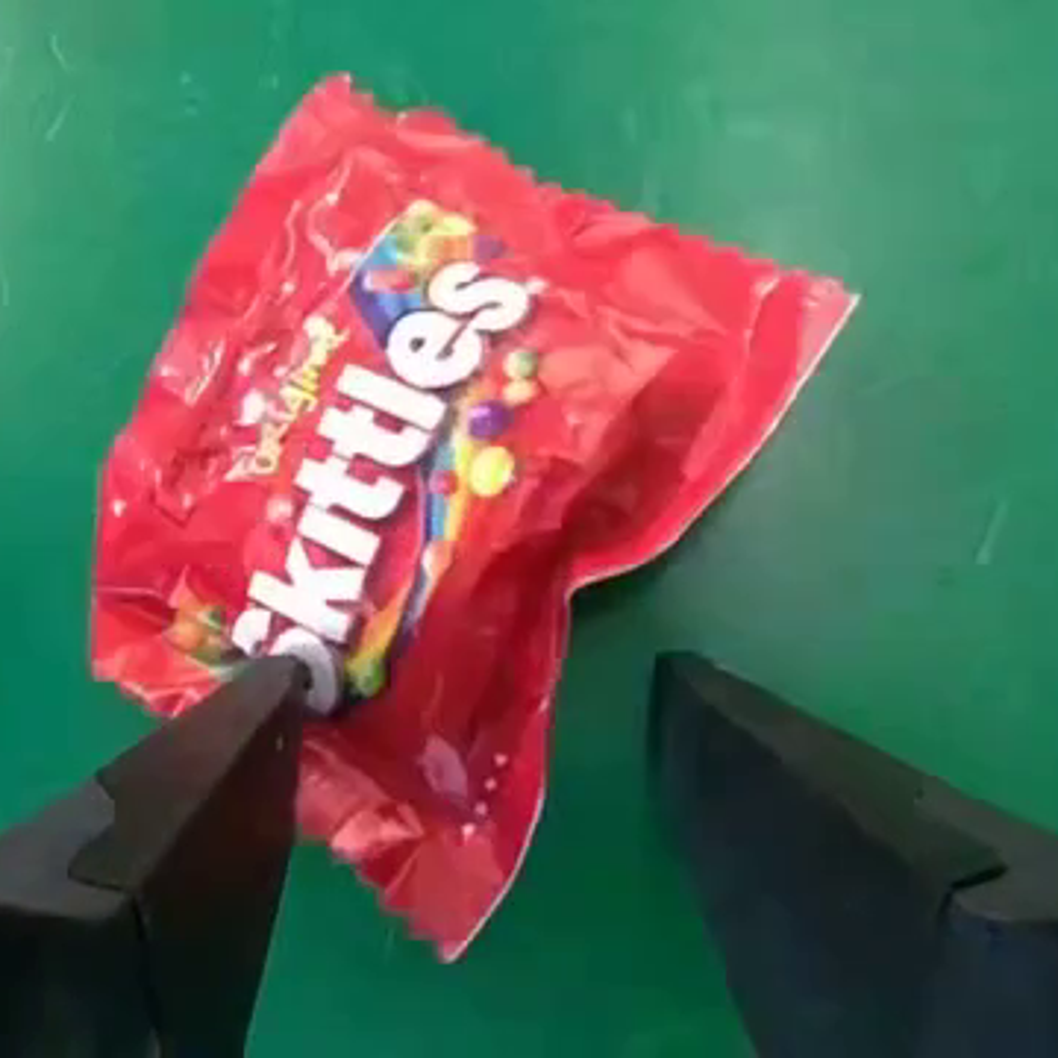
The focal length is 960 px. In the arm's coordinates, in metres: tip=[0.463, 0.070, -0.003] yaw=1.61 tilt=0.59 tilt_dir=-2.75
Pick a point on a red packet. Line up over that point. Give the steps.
Red packet: at (412, 468)
Going straight down, the gripper lands at: (491, 703)
Error right in the image ≈ -0.005 m
Error up in the image ≈ 0.024 m
Image right, in the arm's axes = (cos(yaw), sin(yaw)) = (cos(1.61), sin(1.61)) = (-0.039, 0.999)
Image up, in the arm's axes = (-sin(yaw), cos(yaw)) = (-0.999, -0.039)
Move = error right × image right + error up × image up = -0.005 × (-0.039, 0.999) + 0.024 × (-0.999, -0.039) = (-0.024, -0.006) m
Target = tip + move = (0.463, 0.070) + (-0.024, -0.006) = (0.439, 0.064) m
Length of the move = √((-0.024)² + (-0.006)²) = 0.025 m
Lined up to begin with (within 0.02 m)? 0.025 ≥ 0.02, so no
